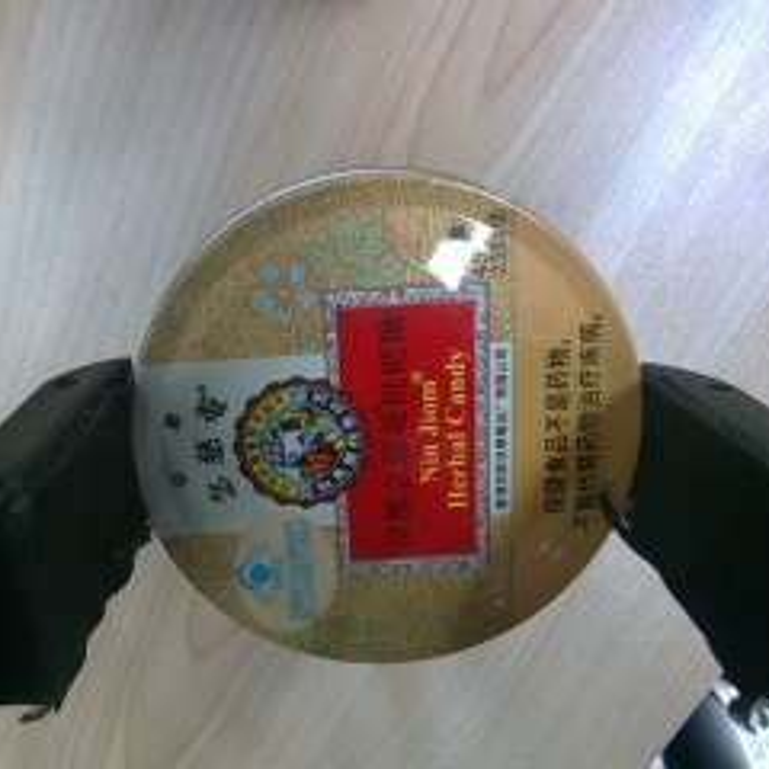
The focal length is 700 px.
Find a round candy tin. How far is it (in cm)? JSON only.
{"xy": [386, 408], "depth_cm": 8.9}
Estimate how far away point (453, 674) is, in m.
0.191
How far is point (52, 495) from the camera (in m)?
0.072
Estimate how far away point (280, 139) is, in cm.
16.8
